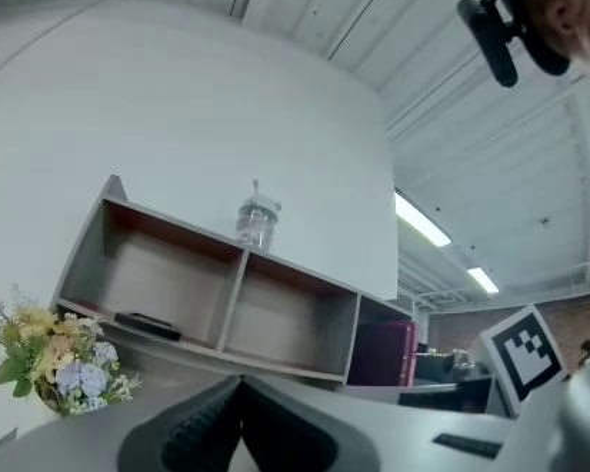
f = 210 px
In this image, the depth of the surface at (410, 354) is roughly 540 millimetres.
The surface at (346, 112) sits 1133 millimetres from the camera.
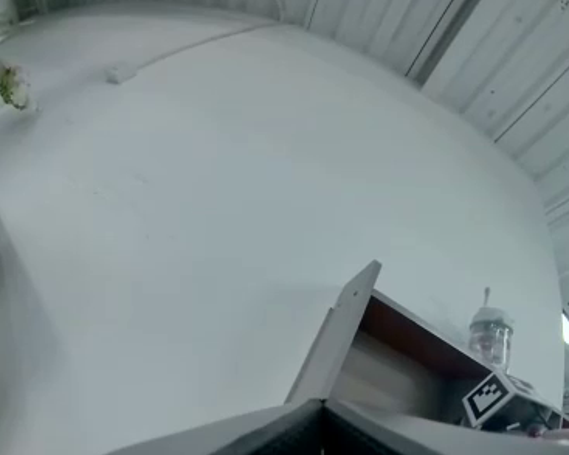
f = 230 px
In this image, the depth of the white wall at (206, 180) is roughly 524 millimetres.
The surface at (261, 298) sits 395 millimetres from the camera.
